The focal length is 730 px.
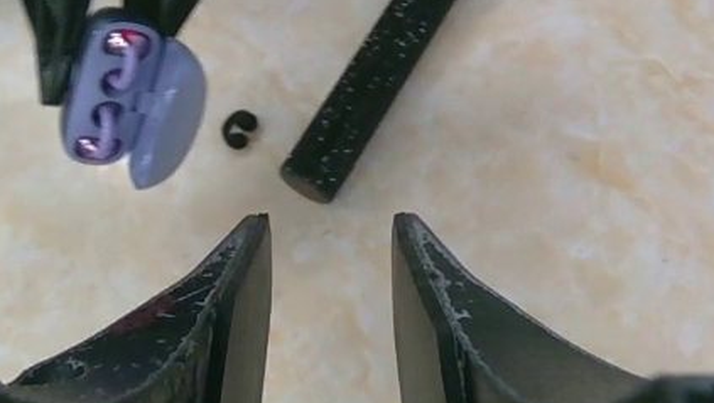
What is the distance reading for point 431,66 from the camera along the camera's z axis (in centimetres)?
51.0

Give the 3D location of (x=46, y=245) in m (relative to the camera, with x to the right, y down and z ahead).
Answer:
(-0.194, 0.027, 0.457)

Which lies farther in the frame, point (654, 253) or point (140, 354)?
point (654, 253)

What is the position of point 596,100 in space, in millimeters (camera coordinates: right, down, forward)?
(168, -71, 507)

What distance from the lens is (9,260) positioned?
453mm

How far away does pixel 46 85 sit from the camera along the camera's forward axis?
0.907 ft

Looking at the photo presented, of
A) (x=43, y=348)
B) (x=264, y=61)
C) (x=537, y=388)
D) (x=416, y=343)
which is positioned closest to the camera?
(x=537, y=388)

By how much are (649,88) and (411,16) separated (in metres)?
0.18

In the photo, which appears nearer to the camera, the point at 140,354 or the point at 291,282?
the point at 140,354

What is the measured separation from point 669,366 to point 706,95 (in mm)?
194

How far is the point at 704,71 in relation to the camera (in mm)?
519

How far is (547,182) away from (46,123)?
13.23 inches

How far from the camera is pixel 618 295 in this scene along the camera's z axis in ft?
1.52

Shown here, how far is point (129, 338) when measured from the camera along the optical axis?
87 mm

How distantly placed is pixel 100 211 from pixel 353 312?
17.3 cm

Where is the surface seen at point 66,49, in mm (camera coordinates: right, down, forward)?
(-108, -56, 265)

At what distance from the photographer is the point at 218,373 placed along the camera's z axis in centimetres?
8.4

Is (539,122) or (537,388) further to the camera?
(539,122)

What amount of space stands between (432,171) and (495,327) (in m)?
0.40

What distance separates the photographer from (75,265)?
45.4cm

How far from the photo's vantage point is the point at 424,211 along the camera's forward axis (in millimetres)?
475

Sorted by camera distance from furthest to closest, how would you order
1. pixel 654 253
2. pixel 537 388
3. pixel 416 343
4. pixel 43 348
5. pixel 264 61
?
pixel 264 61 > pixel 654 253 > pixel 43 348 > pixel 416 343 > pixel 537 388

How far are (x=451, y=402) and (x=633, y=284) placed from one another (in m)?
0.42
